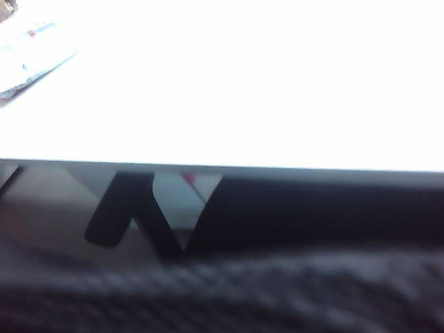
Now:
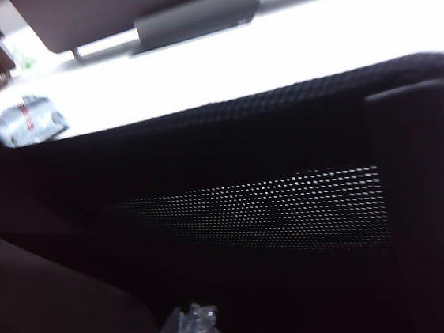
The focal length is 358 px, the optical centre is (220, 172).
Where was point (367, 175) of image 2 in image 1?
moved
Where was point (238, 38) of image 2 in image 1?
out of view
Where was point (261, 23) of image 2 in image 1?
out of view
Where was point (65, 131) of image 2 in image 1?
[74, 54]
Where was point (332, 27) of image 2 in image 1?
out of view
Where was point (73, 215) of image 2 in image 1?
moved
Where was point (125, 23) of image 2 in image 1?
out of view
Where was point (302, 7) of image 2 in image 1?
out of view
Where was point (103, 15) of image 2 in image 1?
out of view
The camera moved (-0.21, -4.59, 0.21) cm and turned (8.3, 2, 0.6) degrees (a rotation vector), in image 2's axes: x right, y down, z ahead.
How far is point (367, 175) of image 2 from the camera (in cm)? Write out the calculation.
In image 1: it moved, so can't triangulate
Depth by eye ≈ 13.9 cm
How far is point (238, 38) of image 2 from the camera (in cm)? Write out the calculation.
In image 1: out of view, so can't triangulate
Depth by eye ≈ 78.2 cm
